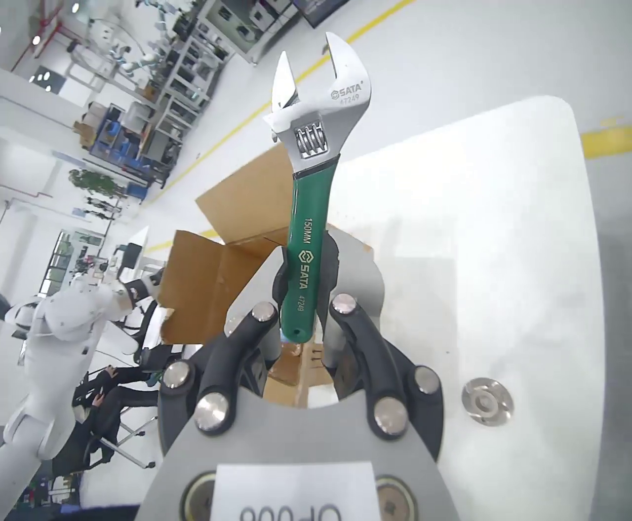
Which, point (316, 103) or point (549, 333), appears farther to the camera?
point (549, 333)

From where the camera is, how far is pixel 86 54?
4151 millimetres

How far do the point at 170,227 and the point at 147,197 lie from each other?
2.92m

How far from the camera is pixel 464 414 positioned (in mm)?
294

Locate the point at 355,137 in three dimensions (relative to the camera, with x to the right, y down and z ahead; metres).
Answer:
(0.330, -0.734, 1.473)

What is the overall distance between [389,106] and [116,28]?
5.83m

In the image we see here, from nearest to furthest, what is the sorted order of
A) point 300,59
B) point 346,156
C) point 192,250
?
point 192,250, point 346,156, point 300,59

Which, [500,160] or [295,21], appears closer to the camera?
[500,160]

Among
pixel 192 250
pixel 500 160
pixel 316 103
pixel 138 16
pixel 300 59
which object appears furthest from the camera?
pixel 138 16

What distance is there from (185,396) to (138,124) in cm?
649.4

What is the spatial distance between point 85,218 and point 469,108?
7.94m

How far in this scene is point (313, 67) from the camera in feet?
6.79

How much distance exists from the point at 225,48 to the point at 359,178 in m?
5.86

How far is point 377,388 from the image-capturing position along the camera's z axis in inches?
2.47

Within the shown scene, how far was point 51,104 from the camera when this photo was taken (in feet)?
14.62

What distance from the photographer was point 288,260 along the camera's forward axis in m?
0.12

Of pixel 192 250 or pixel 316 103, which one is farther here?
pixel 192 250

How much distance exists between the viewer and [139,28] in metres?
4.04

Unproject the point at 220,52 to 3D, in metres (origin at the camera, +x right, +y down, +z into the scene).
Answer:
(-1.627, -4.035, 4.532)

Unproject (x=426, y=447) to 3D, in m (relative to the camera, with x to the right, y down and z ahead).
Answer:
(0.031, 0.048, 0.056)

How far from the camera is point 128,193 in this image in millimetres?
5883

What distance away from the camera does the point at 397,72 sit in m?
1.36

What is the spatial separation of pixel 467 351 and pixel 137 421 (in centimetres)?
335.3
